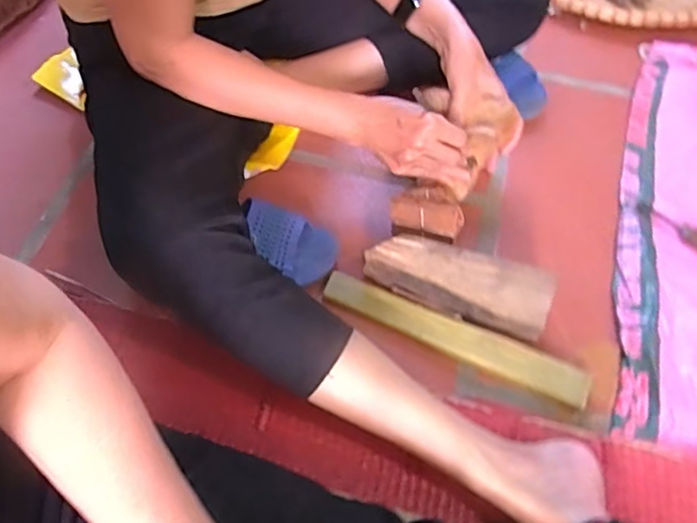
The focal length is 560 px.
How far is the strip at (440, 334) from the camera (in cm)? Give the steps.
Opposite edges: (325, 288), (590, 393)
Real span ~ 30.5 cm
Span in the image = sqrt((590 - 325)**2 + (393 - 288)**2) = 285 px
Distance = focal length * real span / span in the image = 560 * 30.5 / 285 = 59.9 cm
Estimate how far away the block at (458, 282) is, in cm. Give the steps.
Opposite edges: (365, 251), (549, 313)
Real span ~ 21.0 cm
Span in the image = sqrt((549 - 365)**2 + (313 - 251)**2) = 194 px
Distance = focal length * real span / span in the image = 560 * 21.0 / 194 = 60.6 cm
